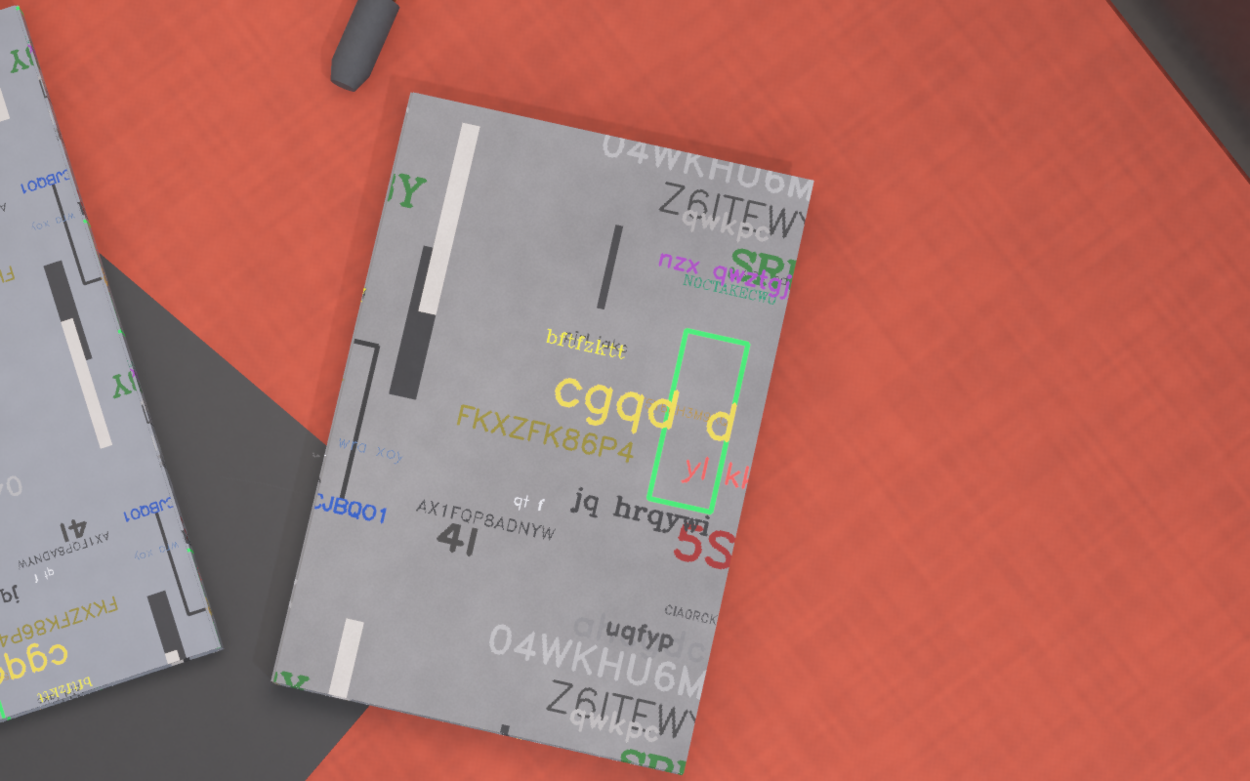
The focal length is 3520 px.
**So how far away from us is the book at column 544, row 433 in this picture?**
4.0 ft

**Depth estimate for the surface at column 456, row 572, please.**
4.0 ft

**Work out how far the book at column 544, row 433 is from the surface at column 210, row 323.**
0.4 ft

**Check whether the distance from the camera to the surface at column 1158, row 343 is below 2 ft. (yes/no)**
no

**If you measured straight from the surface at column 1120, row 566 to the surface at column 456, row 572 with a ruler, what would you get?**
0.8 ft

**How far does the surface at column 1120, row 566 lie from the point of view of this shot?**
4.1 ft

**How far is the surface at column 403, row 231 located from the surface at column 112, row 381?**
0.4 ft

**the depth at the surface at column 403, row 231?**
4.0 ft

